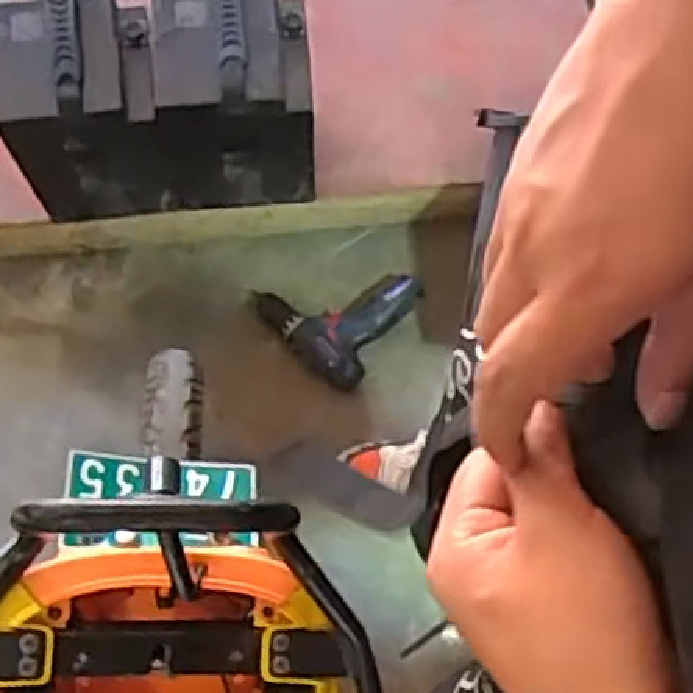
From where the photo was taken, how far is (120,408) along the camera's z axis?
134.9cm

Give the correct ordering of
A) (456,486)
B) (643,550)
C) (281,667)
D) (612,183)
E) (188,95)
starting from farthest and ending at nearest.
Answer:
(188,95), (281,667), (456,486), (643,550), (612,183)

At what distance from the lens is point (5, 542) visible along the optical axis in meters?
1.319

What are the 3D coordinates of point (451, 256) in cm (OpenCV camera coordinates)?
(14.9, -12.7, 140.9)

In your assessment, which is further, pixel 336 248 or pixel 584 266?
pixel 336 248

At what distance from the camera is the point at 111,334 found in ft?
4.744

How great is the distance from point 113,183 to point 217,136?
17.4cm

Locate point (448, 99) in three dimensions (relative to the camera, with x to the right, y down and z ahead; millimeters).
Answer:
(142, -342, 1392)

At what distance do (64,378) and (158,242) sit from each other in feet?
0.793

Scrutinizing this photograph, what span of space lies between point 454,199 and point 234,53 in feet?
1.383

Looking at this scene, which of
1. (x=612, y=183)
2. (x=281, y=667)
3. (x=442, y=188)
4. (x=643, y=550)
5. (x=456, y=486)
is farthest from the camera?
(x=442, y=188)

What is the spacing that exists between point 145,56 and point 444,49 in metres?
0.510

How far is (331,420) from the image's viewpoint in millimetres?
1394

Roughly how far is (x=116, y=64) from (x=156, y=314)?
413 mm

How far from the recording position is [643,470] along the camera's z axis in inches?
12.55

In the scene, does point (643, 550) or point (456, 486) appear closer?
point (643, 550)

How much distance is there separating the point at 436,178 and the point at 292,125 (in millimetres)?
301

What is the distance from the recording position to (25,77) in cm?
112.5

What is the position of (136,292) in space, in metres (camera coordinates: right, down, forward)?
(-0.305, -0.078, 1.448)

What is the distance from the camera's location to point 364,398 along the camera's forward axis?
1384 mm

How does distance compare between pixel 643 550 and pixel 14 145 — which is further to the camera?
pixel 14 145

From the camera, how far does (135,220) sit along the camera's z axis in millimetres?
1447

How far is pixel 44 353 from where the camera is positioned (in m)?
1.438
